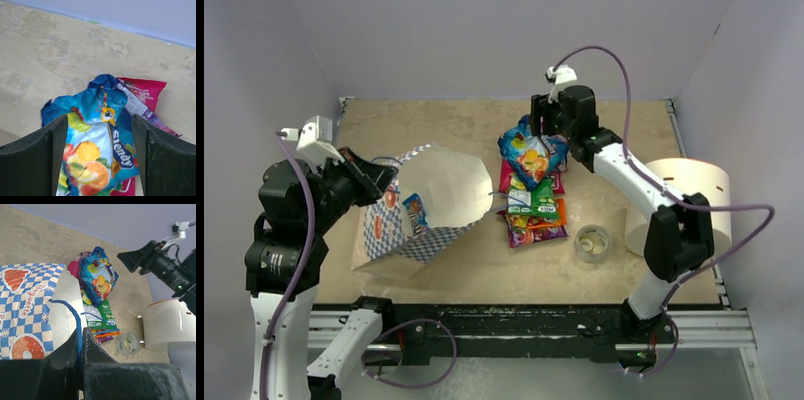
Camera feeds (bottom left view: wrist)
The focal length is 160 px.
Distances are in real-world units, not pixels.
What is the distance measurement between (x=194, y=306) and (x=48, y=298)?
13.79 inches

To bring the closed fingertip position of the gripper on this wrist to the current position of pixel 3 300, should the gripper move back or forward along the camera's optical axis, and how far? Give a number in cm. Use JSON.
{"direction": "forward", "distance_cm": 5.5}

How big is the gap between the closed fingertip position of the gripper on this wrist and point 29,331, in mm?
77

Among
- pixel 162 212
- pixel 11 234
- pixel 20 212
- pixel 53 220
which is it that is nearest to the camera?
pixel 11 234

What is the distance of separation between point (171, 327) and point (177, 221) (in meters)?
0.596

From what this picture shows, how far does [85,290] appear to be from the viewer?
57.7 centimetres

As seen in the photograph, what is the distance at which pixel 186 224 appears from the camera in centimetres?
40.0

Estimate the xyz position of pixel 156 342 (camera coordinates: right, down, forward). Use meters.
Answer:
(0.233, 0.164, 0.640)

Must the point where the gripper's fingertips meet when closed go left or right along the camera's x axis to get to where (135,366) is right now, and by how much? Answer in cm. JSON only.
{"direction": "right", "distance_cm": 2.2}

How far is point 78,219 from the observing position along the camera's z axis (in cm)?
71.8

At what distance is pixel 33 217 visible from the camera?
63.2 centimetres

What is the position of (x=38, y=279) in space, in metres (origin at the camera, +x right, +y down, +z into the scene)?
(-0.089, -0.033, 0.233)

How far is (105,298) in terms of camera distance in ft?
1.948

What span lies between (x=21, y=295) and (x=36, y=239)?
0.478 m

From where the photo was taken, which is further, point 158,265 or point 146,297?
point 146,297

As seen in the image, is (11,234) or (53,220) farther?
(53,220)

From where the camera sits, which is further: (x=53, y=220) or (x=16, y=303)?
(x=53, y=220)

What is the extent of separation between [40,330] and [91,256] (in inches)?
16.04

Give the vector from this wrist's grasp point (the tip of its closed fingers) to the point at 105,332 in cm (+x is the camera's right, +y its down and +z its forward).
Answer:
(3.9, 8.5, 42.7)

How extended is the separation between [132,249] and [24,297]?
3.016ft

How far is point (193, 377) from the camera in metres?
0.800

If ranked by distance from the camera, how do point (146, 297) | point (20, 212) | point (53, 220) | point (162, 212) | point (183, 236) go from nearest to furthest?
point (183, 236) < point (20, 212) < point (53, 220) < point (162, 212) < point (146, 297)

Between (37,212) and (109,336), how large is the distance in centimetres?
58.2

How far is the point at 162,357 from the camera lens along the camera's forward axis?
0.821 metres

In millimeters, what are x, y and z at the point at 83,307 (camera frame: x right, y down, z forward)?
(-49, 18, 543)

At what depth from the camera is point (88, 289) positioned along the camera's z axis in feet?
1.851

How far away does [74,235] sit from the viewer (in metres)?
0.741
